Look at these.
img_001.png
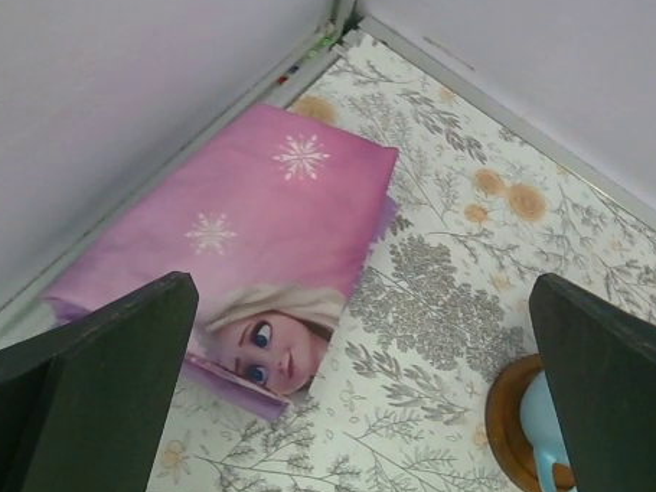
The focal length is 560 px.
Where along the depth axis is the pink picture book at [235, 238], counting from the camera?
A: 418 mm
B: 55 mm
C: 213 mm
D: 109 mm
A
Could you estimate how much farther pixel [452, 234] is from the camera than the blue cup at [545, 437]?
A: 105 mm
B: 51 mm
A
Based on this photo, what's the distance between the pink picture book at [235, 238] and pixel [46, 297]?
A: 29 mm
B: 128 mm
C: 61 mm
B
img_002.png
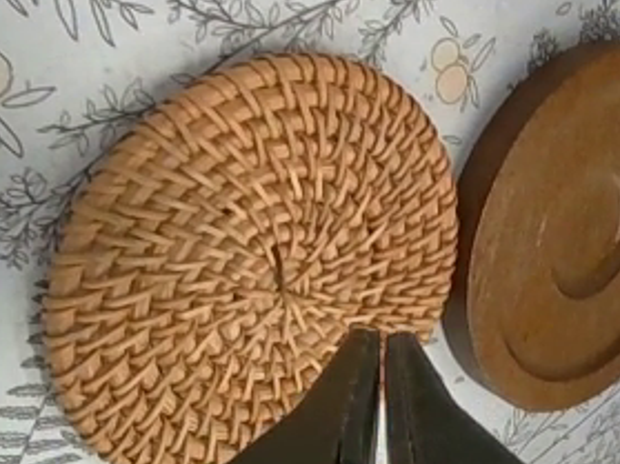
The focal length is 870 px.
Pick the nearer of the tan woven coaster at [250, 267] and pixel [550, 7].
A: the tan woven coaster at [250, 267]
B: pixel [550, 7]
A
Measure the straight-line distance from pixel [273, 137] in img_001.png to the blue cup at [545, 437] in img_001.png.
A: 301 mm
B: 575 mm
A
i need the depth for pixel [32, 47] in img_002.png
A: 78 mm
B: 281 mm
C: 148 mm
C
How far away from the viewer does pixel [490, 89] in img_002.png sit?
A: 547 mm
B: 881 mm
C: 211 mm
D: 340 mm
C
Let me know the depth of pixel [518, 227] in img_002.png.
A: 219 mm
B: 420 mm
A
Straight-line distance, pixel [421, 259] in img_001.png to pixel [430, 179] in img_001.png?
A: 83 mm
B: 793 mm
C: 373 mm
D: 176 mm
A
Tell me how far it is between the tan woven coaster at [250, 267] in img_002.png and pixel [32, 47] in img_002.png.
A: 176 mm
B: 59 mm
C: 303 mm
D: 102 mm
B
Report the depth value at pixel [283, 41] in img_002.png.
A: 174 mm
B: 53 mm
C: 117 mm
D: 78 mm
A
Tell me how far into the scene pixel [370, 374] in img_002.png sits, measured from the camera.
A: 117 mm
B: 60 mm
A
